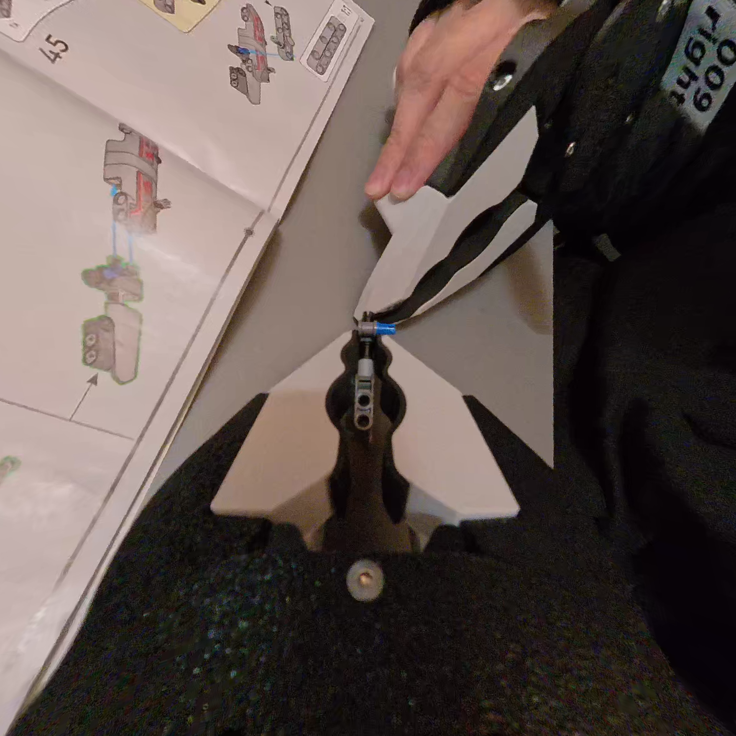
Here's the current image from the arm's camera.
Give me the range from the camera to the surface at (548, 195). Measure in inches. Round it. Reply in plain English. Measured from the camera, the surface at (548, 195) is 6 in away.
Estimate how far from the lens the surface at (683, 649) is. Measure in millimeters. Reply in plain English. Measured from the camera, the surface at (683, 649) is 186 mm away.
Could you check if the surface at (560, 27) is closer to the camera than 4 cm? no
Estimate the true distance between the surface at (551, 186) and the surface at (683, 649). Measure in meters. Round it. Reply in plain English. As the crow flies, the surface at (551, 186) to the surface at (683, 649) is 0.28 m.
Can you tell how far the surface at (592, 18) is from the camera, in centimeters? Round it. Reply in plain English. The distance between the lens and the surface at (592, 18) is 10 cm.
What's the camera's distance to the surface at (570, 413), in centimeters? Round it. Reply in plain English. The estimated depth of the surface at (570, 413) from the camera is 25 cm.
